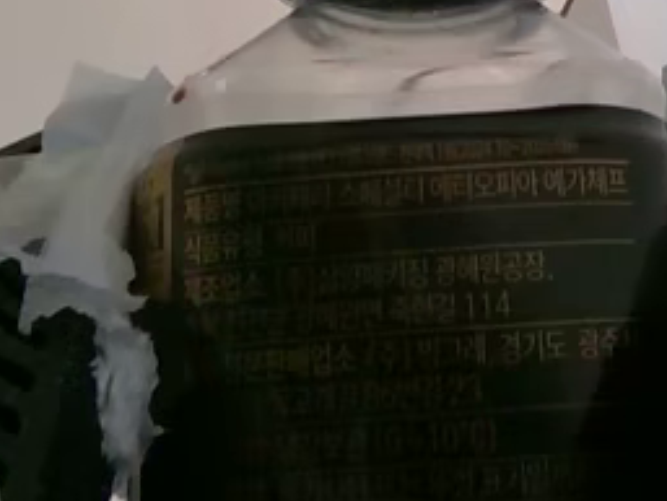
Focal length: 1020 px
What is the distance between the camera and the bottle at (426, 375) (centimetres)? It's about 9.6 cm away.
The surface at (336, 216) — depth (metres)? I'd estimate 0.098 m.
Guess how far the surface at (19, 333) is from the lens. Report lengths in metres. 0.094 m, roughly.
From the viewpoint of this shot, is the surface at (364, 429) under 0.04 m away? no
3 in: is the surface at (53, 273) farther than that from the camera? yes
